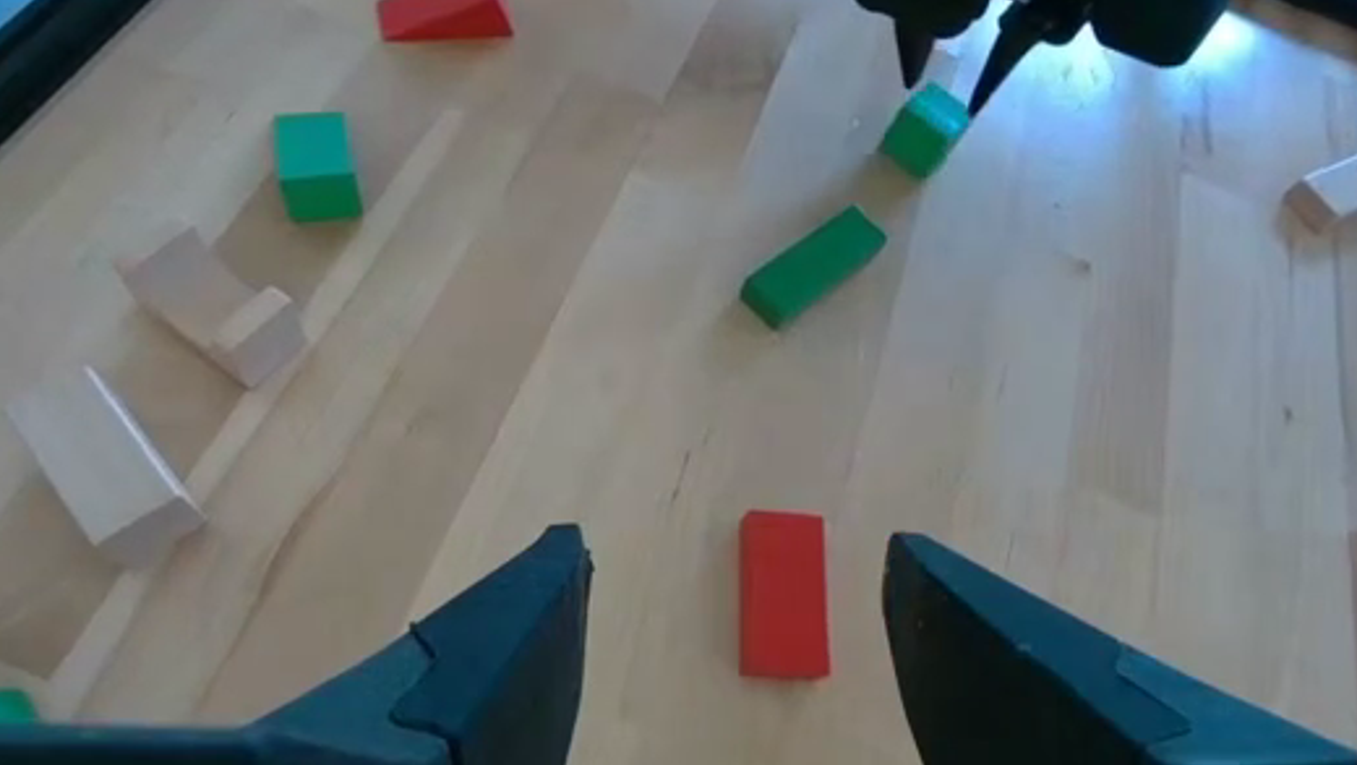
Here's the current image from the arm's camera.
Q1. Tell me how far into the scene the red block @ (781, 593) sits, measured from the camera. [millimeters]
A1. Looks like 320 mm.

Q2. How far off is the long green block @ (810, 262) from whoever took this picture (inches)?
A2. I'd estimate 15.4 in.

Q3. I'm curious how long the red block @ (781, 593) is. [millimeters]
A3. I'd say 64 mm.

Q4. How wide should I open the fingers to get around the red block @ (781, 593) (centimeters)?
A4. 3.3 cm

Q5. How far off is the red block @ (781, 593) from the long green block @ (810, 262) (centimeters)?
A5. Close to 15.9 cm.

